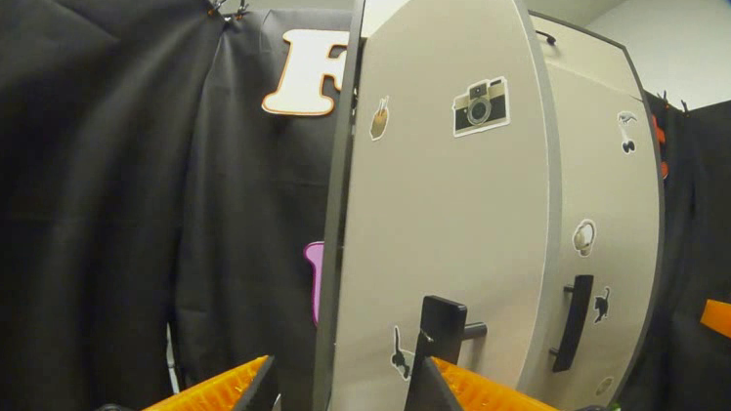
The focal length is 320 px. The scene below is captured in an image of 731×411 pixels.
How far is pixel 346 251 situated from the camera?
32.8 cm

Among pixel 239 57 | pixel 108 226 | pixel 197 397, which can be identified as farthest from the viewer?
pixel 239 57

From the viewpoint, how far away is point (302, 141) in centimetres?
69.2

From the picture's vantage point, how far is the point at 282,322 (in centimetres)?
67.7

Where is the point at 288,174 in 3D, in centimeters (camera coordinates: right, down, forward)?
(-17.4, -8.2, 69.3)

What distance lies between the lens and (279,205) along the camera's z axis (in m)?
0.691

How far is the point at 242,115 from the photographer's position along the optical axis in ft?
2.312

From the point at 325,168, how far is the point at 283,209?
5.59 inches

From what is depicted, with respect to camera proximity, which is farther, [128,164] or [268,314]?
[268,314]

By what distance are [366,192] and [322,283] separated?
124 millimetres

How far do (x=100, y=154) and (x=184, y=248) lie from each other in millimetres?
334

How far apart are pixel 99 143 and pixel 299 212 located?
45.3cm

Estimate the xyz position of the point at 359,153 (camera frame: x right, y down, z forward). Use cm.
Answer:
(-0.7, -6.3, 33.1)

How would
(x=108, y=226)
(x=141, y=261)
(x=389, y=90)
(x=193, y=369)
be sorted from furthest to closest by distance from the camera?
1. (x=193, y=369)
2. (x=141, y=261)
3. (x=108, y=226)
4. (x=389, y=90)

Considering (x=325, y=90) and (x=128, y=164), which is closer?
(x=128, y=164)

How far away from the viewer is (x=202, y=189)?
25.99 inches

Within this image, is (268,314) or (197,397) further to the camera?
(268,314)

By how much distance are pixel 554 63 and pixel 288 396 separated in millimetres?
1005

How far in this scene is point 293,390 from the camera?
0.668m

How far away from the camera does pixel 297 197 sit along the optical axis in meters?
0.690

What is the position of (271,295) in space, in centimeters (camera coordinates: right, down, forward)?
(-22.1, 23.8, 68.1)

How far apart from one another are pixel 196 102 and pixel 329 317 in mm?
661

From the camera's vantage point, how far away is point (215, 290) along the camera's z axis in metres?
0.663
